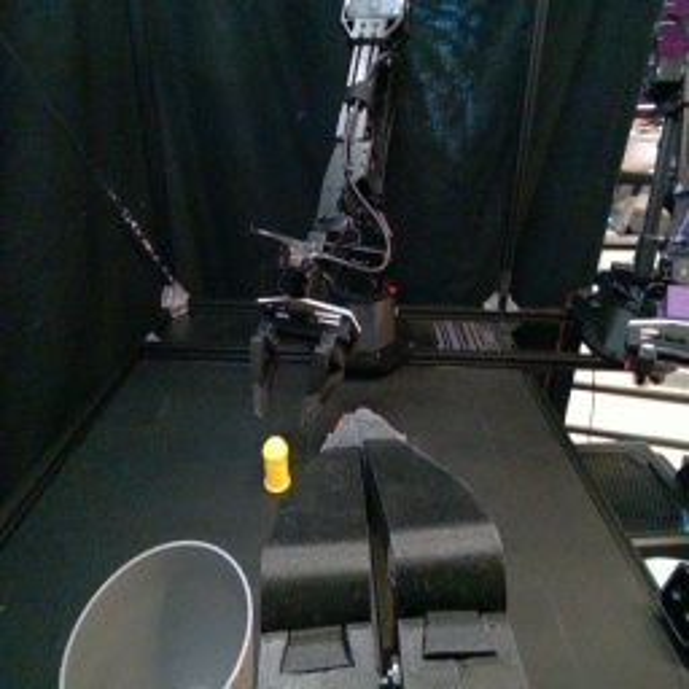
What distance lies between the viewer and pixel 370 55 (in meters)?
0.659
